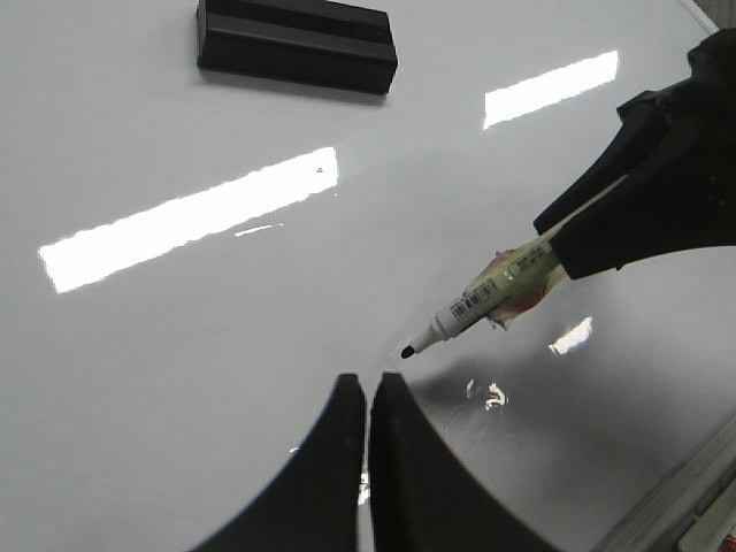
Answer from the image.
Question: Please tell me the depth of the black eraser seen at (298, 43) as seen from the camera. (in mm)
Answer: 343

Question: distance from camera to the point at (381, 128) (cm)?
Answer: 37.3

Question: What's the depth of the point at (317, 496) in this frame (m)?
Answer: 0.071

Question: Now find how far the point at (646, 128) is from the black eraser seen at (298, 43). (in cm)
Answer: 20.3

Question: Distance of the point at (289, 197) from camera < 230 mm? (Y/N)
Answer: N

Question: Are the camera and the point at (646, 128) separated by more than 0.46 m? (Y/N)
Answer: N

